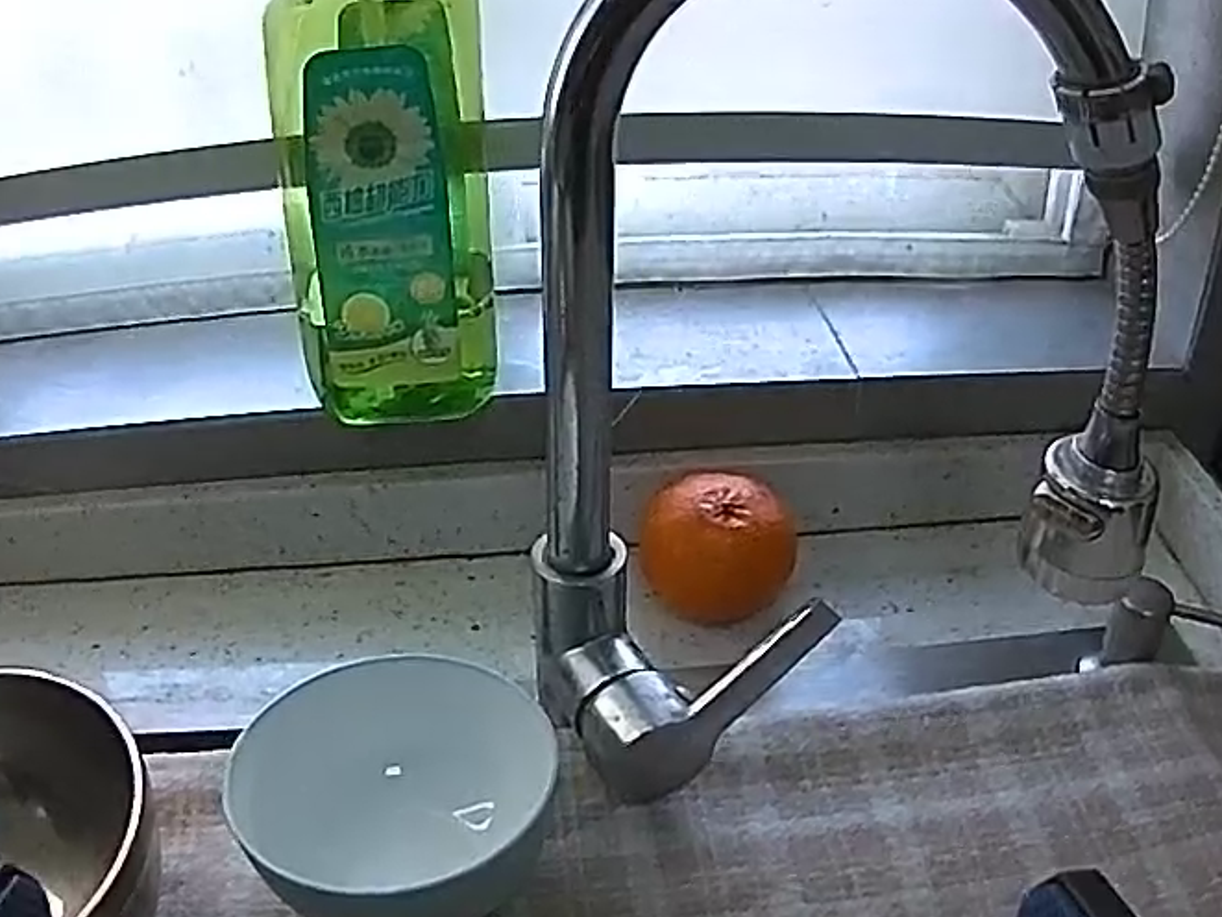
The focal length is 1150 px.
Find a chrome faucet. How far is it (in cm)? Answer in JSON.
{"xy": [579, 341], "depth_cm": 36.1}
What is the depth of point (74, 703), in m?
0.38
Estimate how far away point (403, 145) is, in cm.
44.8
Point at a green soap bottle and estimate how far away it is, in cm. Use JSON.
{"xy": [378, 183], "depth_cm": 45.8}
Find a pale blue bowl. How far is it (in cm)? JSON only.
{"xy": [392, 819], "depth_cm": 39.5}
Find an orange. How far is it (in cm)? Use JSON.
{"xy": [718, 544], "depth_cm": 51.5}
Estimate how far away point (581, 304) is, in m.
0.35
